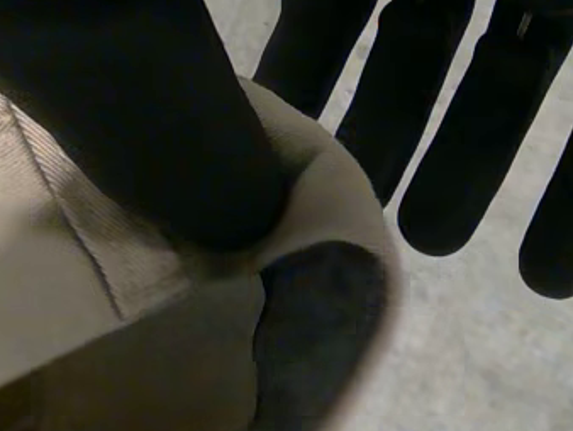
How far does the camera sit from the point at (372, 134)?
140 mm, roughly.
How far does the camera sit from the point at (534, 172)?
522 mm, roughly.
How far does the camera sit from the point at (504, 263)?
526 mm, roughly.
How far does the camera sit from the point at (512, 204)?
526 mm, roughly.
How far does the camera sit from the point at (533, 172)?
522 mm, roughly.
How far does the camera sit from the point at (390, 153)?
140 mm, roughly.
